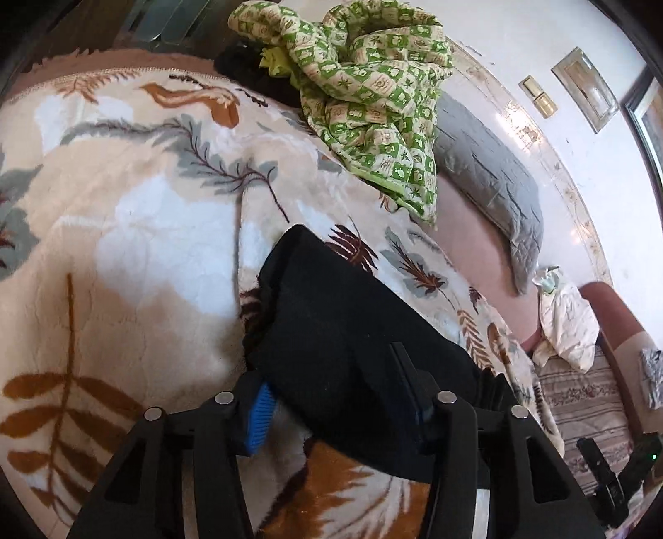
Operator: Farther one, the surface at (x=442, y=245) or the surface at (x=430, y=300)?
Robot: surface at (x=442, y=245)
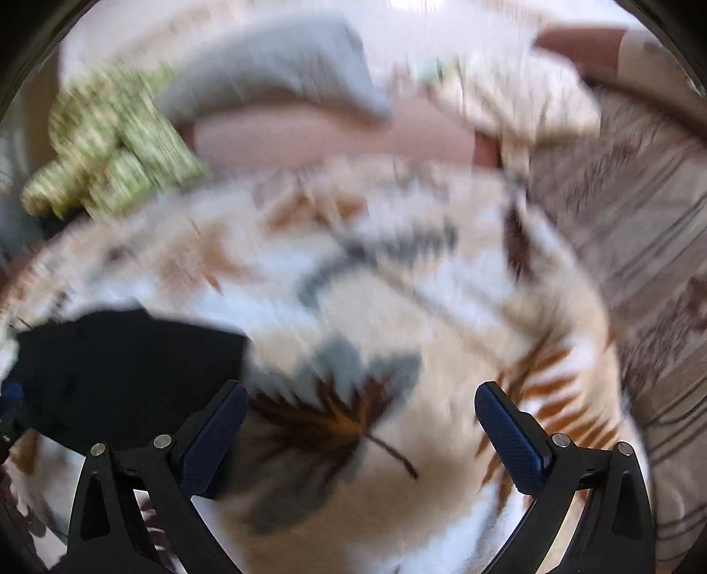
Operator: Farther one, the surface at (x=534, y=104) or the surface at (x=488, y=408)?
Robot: surface at (x=534, y=104)
